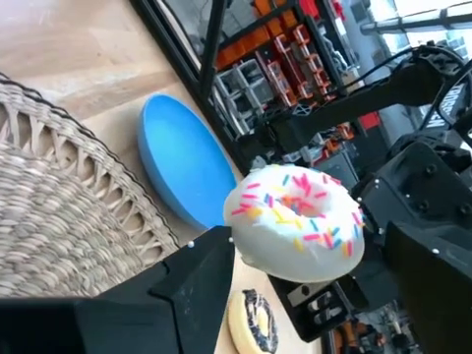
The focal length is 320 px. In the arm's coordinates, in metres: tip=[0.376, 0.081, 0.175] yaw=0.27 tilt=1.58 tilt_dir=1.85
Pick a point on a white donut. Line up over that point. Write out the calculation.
White donut: at (297, 234)
Going straight down, the gripper lands at: (314, 236)
Gap right in the image ≈ -0.007 m
Gap up in the image ≈ -0.007 m
Image right, in the arm's axes = (cos(yaw), sin(yaw)) = (cos(0.27), sin(0.27)) = (0.964, 0.267)
Image up, in the arm's axes = (-sin(yaw), cos(yaw)) = (-0.267, 0.964)
Move = gap right × image right + gap up × image up = -0.007 × (0.964, 0.267) + (-0.007) × (-0.267, 0.964) = (-0.005, -0.009) m
New position = tip + move = (0.376, 0.081) + (-0.005, -0.009) = (0.371, 0.072) m
Length of the move = √((-0.005)² + (-0.009)²) = 0.010 m
Lined up already (within 0.02 m)? 0.010 < 0.02, so yes
